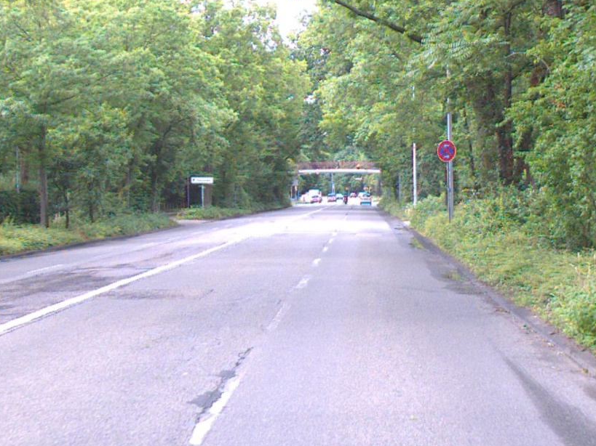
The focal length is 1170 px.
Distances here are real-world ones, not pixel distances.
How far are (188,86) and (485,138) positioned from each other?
84.4ft

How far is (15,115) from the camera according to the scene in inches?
1583

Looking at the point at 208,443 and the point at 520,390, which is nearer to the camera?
the point at 208,443

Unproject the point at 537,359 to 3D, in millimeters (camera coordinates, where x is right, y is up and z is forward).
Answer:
(2218, -1212, 10803)

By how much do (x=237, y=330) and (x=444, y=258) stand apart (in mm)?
14691

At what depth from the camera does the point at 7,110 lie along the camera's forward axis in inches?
1562

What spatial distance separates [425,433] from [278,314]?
7556 millimetres

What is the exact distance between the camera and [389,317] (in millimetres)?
14644

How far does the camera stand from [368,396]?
29.0 feet

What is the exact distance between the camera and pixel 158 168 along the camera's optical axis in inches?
2481

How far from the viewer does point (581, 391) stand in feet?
29.2

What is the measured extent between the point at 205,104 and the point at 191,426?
60494 mm

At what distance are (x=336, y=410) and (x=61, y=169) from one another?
1505 inches

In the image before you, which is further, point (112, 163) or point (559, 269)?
point (112, 163)

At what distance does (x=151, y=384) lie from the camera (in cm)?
962

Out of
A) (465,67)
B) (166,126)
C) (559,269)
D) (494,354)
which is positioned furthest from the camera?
(166,126)

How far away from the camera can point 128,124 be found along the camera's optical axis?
5742cm

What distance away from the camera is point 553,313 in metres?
13.3

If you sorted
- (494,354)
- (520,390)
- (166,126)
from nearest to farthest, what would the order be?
1. (520,390)
2. (494,354)
3. (166,126)

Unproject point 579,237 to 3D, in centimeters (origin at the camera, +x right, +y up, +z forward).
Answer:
(498, -26, 2051)

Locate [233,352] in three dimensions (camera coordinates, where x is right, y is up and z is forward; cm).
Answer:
(-61, -119, 1140)

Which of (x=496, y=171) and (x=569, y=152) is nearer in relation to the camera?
(x=569, y=152)

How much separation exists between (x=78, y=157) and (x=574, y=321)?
36.8 metres
